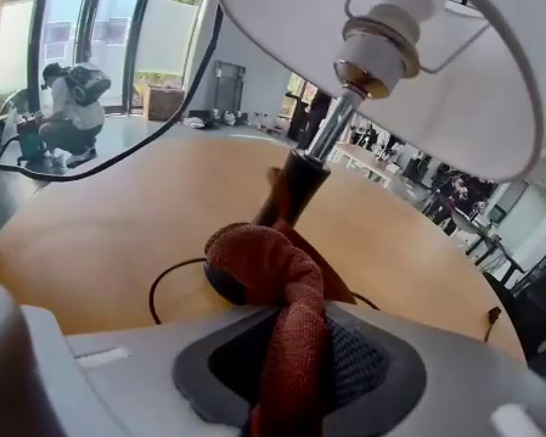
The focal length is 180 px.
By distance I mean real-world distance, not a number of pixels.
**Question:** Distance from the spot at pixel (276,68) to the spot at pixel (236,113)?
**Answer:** Around 1.37 meters

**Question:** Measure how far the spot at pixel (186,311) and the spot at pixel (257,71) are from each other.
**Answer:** Around 4.28 meters

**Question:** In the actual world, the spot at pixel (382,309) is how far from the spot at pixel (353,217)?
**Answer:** Around 0.20 meters

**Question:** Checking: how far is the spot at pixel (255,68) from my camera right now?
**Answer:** Around 3.08 meters

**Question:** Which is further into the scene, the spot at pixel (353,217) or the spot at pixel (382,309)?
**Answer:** The spot at pixel (353,217)

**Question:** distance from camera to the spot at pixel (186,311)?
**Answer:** Around 0.15 meters

